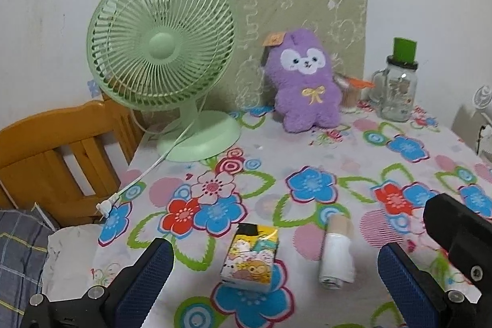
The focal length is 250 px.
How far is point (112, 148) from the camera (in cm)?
54.9
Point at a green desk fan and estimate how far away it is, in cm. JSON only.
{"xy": [161, 35], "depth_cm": 24.7}
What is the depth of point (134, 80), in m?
0.278
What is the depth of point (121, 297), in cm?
6.5
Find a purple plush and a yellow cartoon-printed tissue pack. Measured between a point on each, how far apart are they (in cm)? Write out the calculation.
Purple plush: pixel (299, 66), depth ≈ 44.4 cm
Yellow cartoon-printed tissue pack: pixel (248, 267), depth ≈ 23.3 cm
Offset in the image plane ≈ 30.6 cm
Depth offset = 44.4 - 23.3 = 21.1 cm
Total distance = √(offset in the image plane² + depth offset²) = √(30.6² + 21.1²) = 37.2 cm
